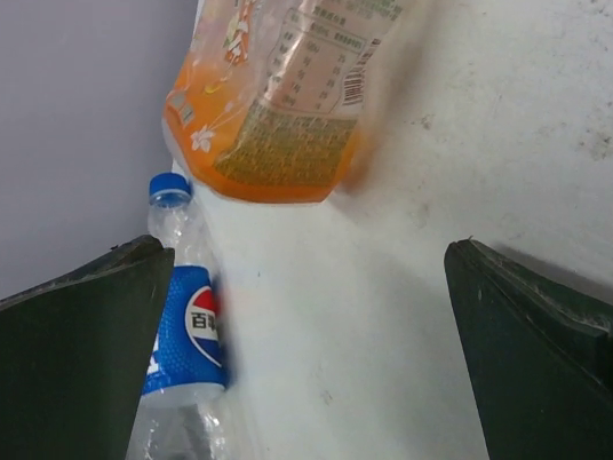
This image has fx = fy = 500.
Should the end effector go left or right so it's aligned with the bottle at (174, 426)?
Answer: left
If we only count the gripper's forward direction, how far is the blue cap from the fingertips? (Unit: cm) Don't use digits.
Answer: seventeen centimetres
How far must the fingertips go to be at the label at (184, 359)? (Unit: cm) Don't use digits.
Answer: nineteen centimetres
Align with the blue cap: left or right?
Answer: left
